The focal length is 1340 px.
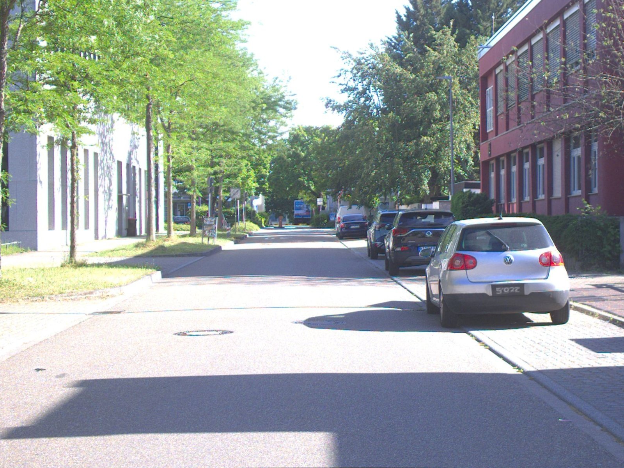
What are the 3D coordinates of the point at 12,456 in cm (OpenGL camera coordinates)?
(-192, -141, -857)

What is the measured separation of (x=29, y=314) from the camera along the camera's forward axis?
20.8m

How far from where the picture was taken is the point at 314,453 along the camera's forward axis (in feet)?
28.2

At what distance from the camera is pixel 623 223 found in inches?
1238

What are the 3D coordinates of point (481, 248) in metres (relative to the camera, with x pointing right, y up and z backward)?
(2.24, -0.19, -17.69)

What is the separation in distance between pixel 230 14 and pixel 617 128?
25.9 meters

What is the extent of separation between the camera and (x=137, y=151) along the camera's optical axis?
77247mm

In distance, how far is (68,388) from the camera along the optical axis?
470 inches

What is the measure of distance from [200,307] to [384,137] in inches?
2019

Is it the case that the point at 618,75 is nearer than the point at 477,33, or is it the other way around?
the point at 618,75

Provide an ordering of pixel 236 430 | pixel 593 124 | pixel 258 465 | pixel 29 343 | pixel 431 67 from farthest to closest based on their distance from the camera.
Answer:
pixel 431 67 → pixel 593 124 → pixel 29 343 → pixel 236 430 → pixel 258 465

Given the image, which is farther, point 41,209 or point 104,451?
point 41,209

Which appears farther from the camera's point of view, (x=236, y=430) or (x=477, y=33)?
(x=477, y=33)

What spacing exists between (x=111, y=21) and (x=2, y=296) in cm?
511

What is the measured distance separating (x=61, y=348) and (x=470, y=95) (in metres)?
57.3

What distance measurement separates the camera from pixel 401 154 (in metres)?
73.9

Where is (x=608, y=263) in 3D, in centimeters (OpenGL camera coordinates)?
(702, -69, -3150)

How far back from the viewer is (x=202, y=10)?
4816 centimetres

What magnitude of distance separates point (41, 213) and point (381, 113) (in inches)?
1061

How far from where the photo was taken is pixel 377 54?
75.2 m

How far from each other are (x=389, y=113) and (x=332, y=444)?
67.6 metres

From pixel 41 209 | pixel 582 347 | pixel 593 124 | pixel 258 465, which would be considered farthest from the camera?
pixel 41 209

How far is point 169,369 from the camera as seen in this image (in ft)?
43.4
